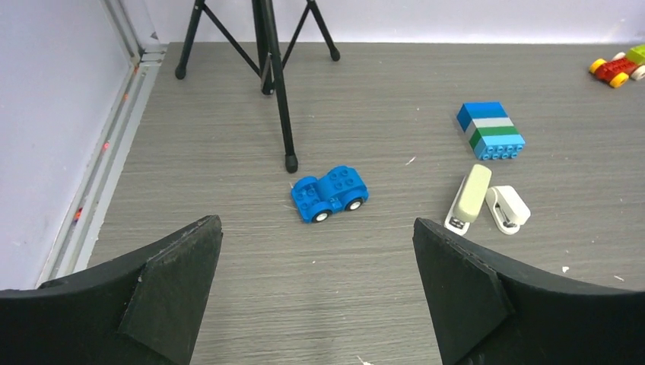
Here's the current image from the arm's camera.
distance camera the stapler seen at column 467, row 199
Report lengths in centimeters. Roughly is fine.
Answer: 40cm
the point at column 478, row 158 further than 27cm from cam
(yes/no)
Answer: yes
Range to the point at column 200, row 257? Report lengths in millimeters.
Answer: 122mm
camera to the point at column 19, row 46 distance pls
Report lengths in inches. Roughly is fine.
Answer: 15in
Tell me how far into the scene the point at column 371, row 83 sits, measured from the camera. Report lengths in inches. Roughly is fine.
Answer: 24in
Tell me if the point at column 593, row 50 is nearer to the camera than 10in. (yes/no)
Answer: no
